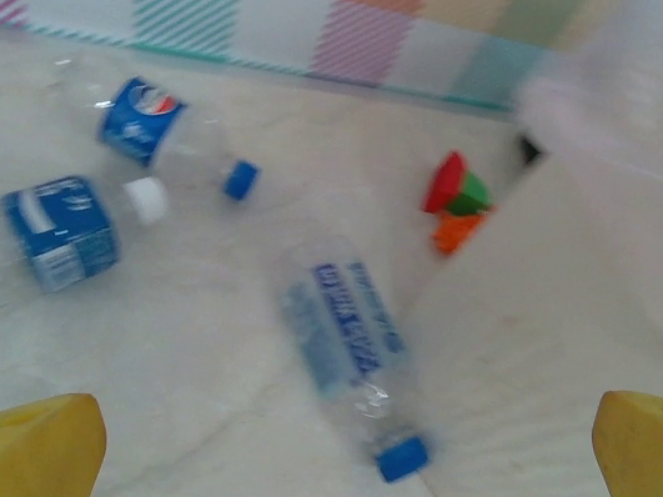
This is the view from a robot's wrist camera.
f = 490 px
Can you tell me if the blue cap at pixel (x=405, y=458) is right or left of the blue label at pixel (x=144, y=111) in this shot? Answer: right
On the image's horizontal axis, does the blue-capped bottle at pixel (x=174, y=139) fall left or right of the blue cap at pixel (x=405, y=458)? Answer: left
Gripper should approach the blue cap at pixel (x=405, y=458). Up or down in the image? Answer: down
